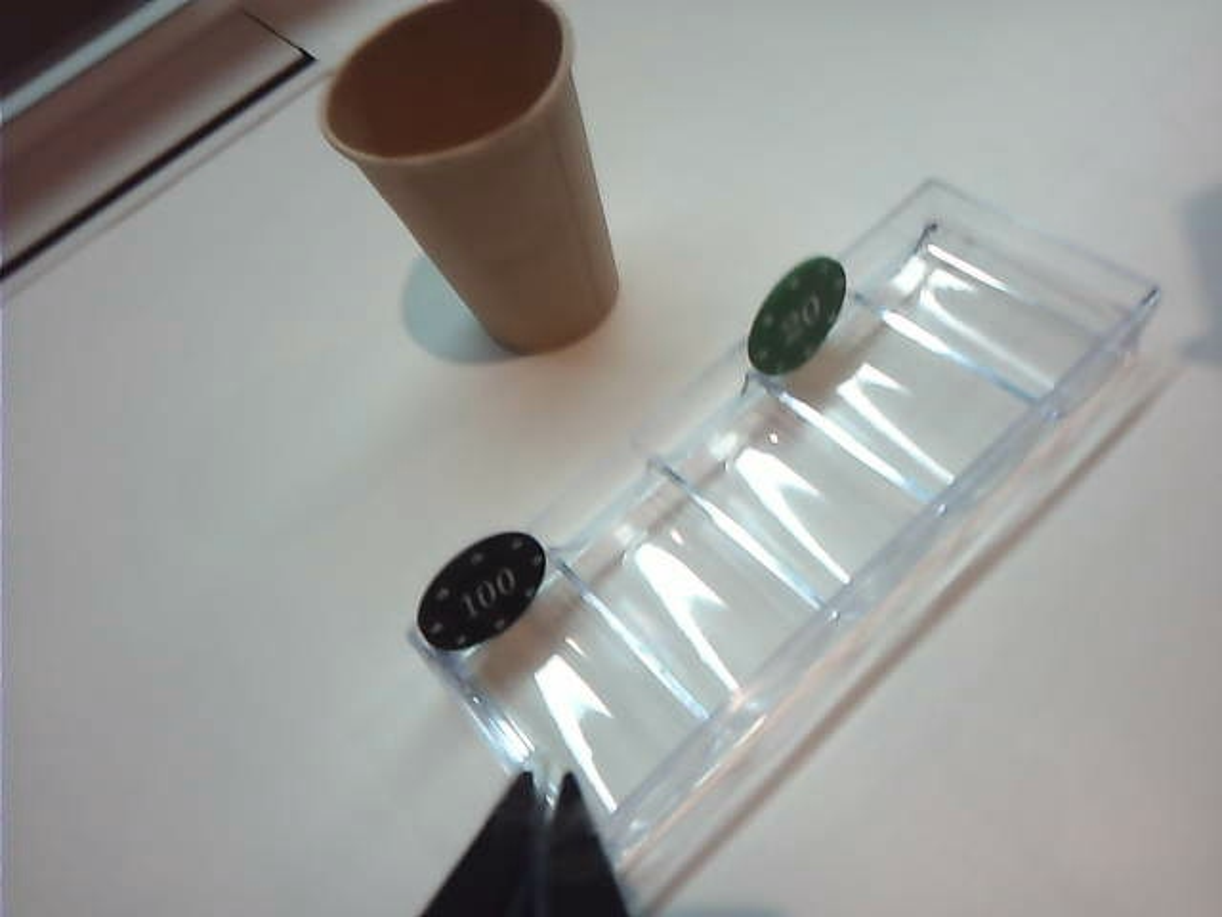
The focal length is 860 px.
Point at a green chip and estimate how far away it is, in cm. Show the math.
Position in the image: (799, 310)
Opposite edges: (760, 371), (834, 260)
Apparent size = √((834 − 760)² + (371 − 260)²) = 133 px
True size ≈ 3.8 cm
Depth = focal length × true size ÷ apparent size = 860 × 3.8 ÷ 133 = 24.6 cm
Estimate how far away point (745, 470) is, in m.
0.26
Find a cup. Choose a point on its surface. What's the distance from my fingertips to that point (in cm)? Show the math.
Where the fingertips would meet: pixel (542, 808), depth ≈ 9.5 cm
Cup: pixel (455, 113), depth ≈ 27.0 cm
Forward = object depth − fingertip depth = 27.0 − 9.5 = 17.5 cm
Right of the fingertips ≈ -4.4 cm
Down from the fingertips ≈ -14.6 cm
Distance = √(forward² + right² + down²) = √(17.5² + (-4.4)² + (-14.6)²) = 23.2 cm
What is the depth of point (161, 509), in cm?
30.3
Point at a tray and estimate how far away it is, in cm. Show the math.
Position in the image: (739, 564)
Opposite edges: (530, 767), (1056, 240)
Apparent size = √((1056 − 530)² + (767 − 240)²) = 745 px
True size ≈ 22.3 cm
Depth = focal length × true size ÷ apparent size = 860 × 22.3 ÷ 745 = 25.7 cm
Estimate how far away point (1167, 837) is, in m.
0.18
